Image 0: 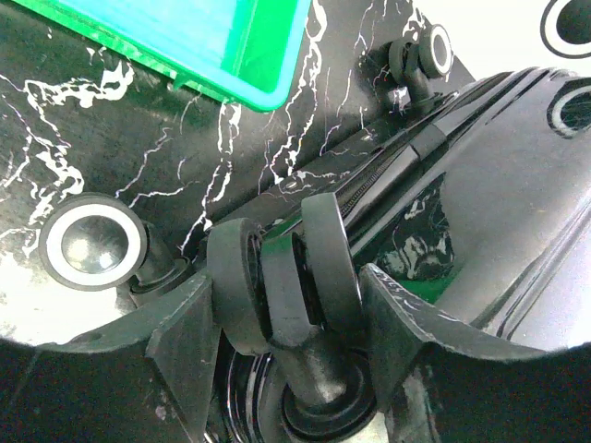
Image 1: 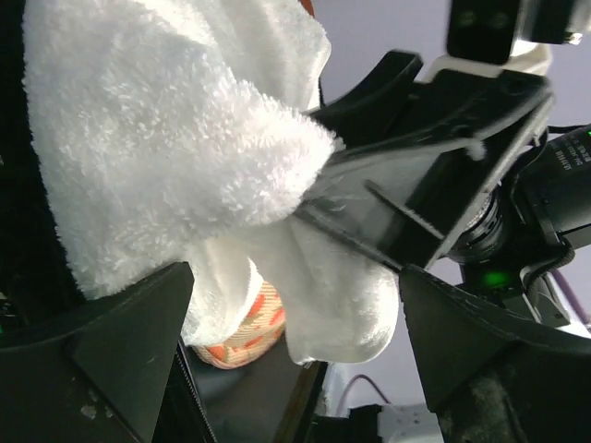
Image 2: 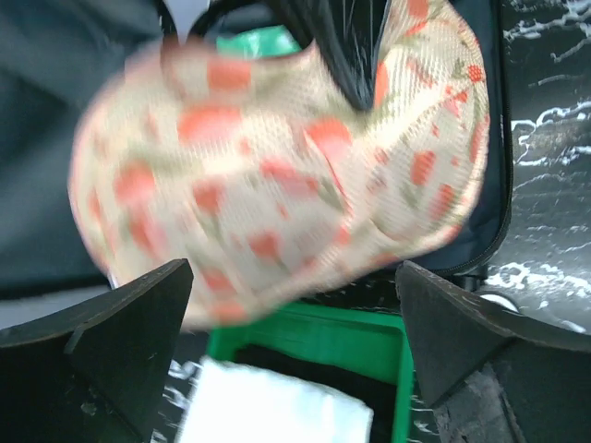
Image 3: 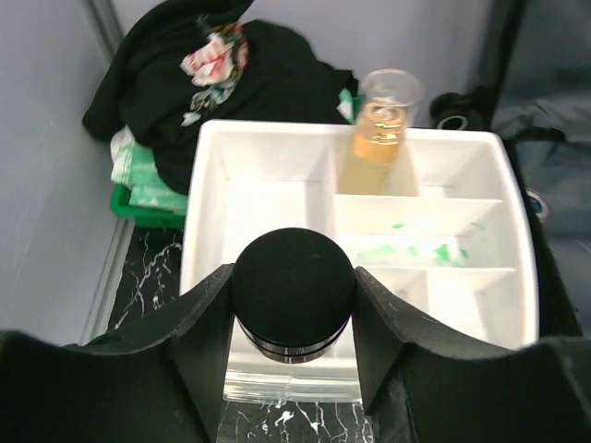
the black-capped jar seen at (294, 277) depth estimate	12.6 cm.
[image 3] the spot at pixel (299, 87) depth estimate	40.2 cm.
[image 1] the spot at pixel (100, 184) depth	10.5 cm.
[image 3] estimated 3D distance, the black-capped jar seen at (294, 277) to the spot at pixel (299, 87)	32.5 cm.
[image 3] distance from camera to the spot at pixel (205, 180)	25.4 cm.
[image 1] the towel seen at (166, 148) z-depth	10.7 cm.
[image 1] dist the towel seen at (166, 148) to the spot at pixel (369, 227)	8.2 cm.
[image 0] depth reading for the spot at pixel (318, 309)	12.4 cm.
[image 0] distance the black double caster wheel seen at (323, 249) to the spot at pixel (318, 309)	2.1 cm.
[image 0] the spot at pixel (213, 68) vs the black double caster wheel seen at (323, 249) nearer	The black double caster wheel seen at (323, 249).
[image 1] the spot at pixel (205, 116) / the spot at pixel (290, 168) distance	3.0 cm.
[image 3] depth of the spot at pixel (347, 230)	29.6 cm.
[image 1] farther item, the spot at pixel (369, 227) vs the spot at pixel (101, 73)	The spot at pixel (369, 227).
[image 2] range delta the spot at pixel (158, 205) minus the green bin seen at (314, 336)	-27.2 cm.
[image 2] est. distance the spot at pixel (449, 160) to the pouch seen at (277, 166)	11.3 cm.
